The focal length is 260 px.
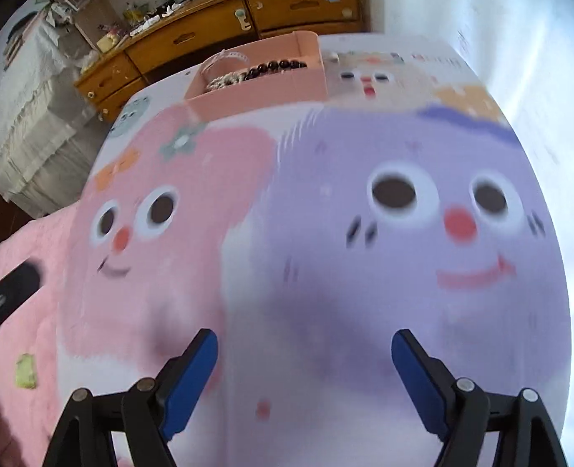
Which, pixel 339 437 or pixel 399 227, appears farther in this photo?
pixel 399 227

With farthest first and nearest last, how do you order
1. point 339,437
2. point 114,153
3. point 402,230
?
1. point 114,153
2. point 402,230
3. point 339,437

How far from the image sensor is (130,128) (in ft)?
1.247

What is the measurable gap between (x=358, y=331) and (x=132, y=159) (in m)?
0.384

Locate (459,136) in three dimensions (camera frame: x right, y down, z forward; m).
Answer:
(0.185, -0.114, 0.220)

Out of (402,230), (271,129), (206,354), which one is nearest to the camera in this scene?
(206,354)

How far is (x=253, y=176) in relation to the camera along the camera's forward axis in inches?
9.98

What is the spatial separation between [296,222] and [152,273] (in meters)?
0.159

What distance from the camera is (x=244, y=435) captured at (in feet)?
0.526

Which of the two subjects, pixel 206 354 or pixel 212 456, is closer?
pixel 206 354

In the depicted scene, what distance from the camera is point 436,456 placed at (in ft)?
0.381

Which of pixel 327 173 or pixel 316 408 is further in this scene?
pixel 327 173

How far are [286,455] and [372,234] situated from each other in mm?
198

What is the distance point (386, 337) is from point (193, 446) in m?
0.202

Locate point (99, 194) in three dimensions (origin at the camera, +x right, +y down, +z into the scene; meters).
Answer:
(-0.304, -0.072, 0.329)

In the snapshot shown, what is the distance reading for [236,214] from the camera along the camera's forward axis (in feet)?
0.789

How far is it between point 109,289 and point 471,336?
14.78 inches

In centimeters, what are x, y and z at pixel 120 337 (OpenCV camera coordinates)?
(-18.9, 10.8, 22.3)

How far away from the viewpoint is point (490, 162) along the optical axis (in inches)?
7.89

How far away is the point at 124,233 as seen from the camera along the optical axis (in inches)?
10.86

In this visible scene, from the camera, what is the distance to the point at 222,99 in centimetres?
27.7

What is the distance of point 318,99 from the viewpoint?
0.278 m

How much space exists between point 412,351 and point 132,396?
105mm
